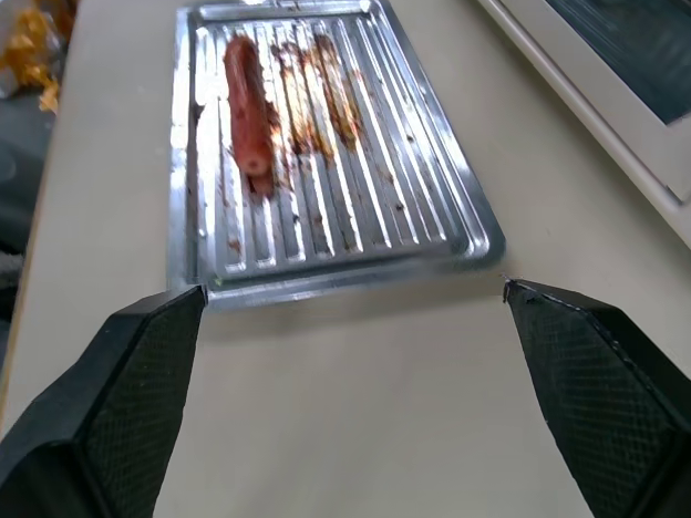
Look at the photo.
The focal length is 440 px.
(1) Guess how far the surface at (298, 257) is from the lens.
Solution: Approx. 199 mm
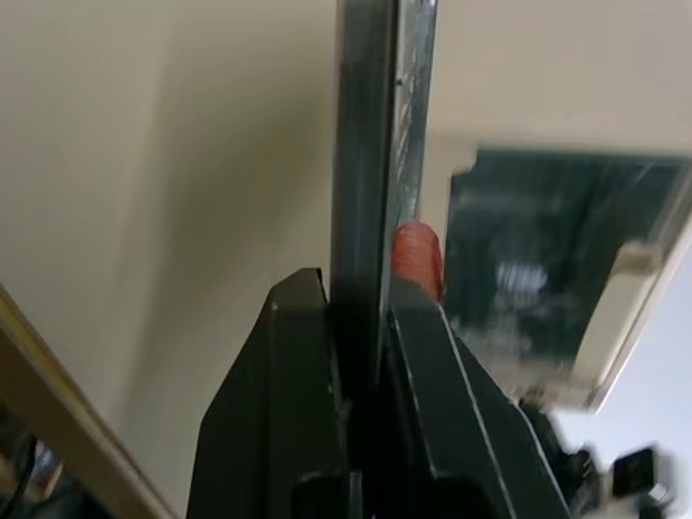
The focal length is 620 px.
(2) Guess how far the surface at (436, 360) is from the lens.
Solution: Approx. 68 mm
